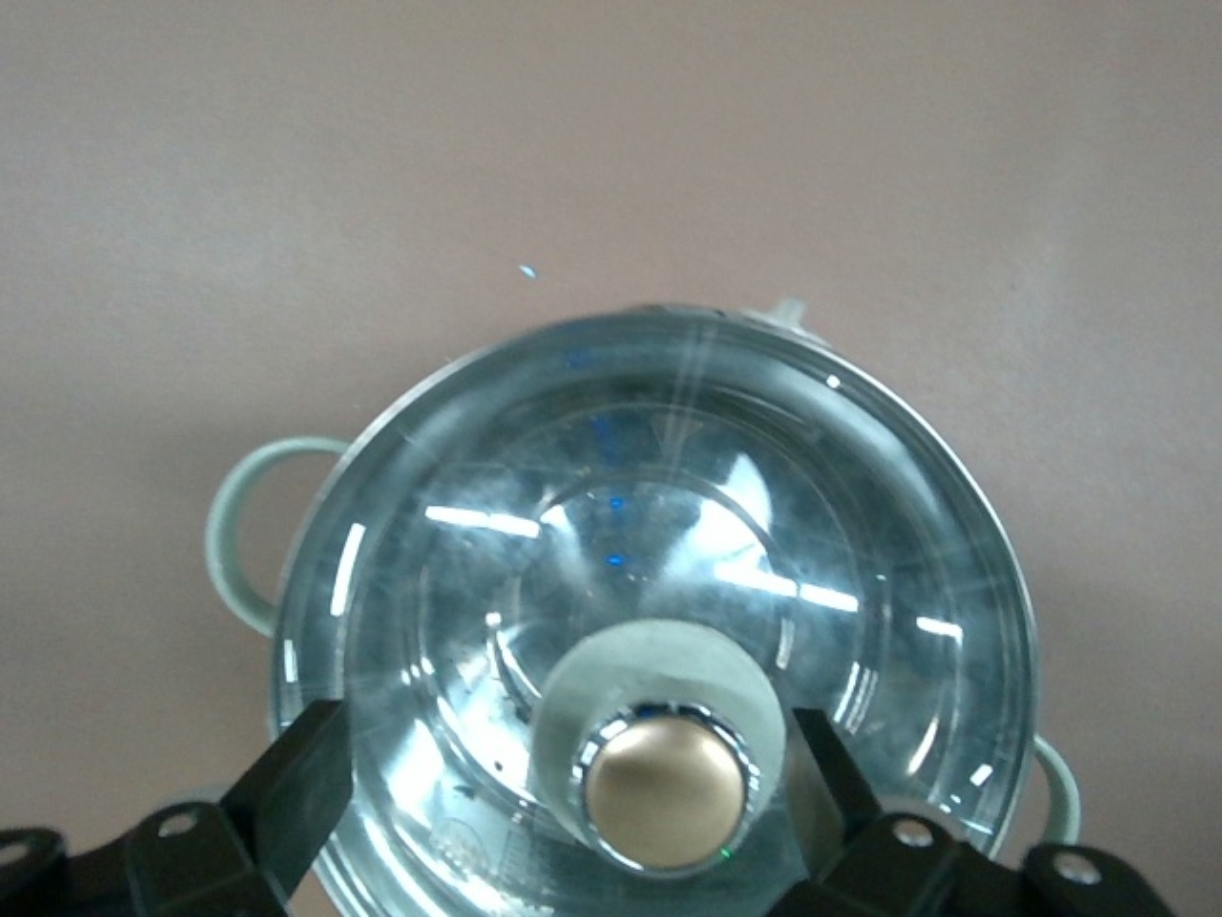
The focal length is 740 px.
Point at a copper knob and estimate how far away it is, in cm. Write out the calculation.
Position in the image: (665, 784)
Edges: (604, 838), (730, 748)
Apparent size = √((730 − 604)² + (838 − 748)²) = 155 px
True size ≈ 3.4 cm
Depth = focal length × true size ÷ apparent size = 740 × 3.4 ÷ 155 = 16.2 cm
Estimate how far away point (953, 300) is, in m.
0.36
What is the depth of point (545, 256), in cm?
35.5
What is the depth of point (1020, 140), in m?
0.36
